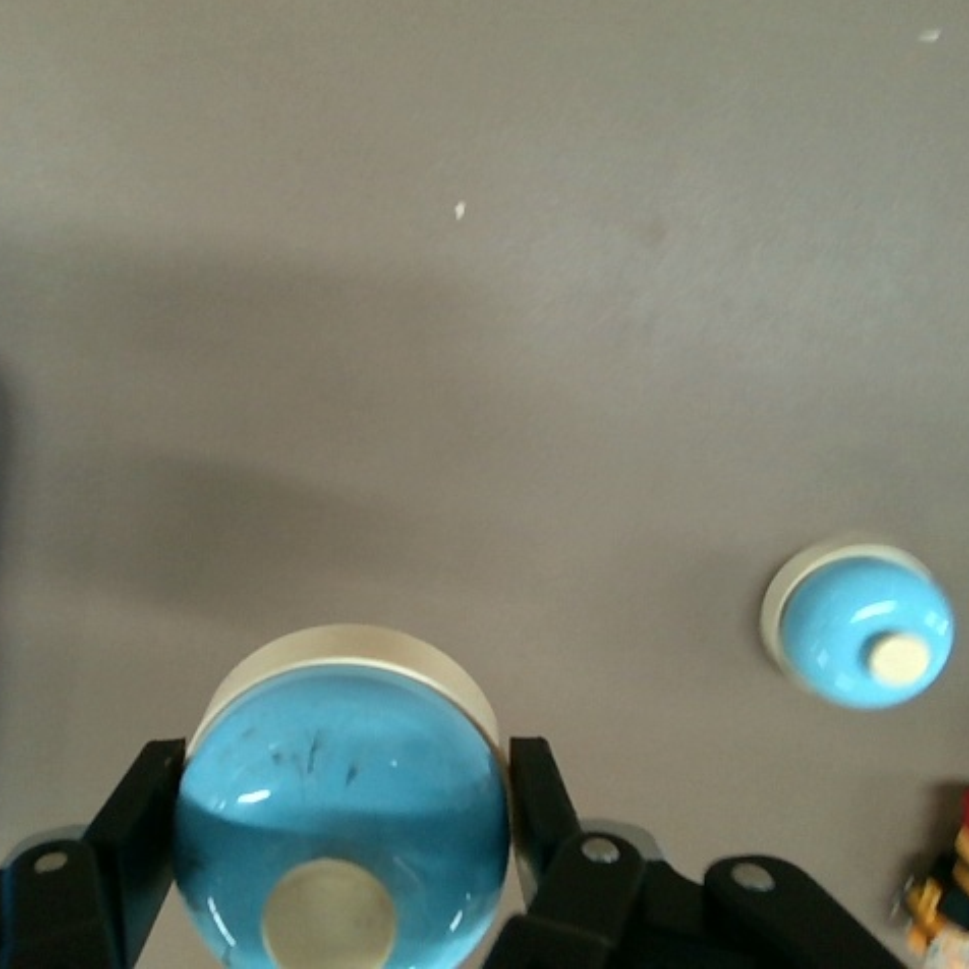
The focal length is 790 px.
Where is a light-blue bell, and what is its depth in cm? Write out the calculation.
Pixel: (856, 623)
Opposite edges: (858, 542), (858, 707)
Apparent size = 707 - 542 = 165 px
Actual size ≈ 6.2 cm
Distance from the camera = focal length × actual size / apparent size = 790 × 6.2 / 165 = 29.7 cm
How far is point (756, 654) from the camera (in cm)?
32.1
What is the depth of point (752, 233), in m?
0.282
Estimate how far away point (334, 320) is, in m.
0.299
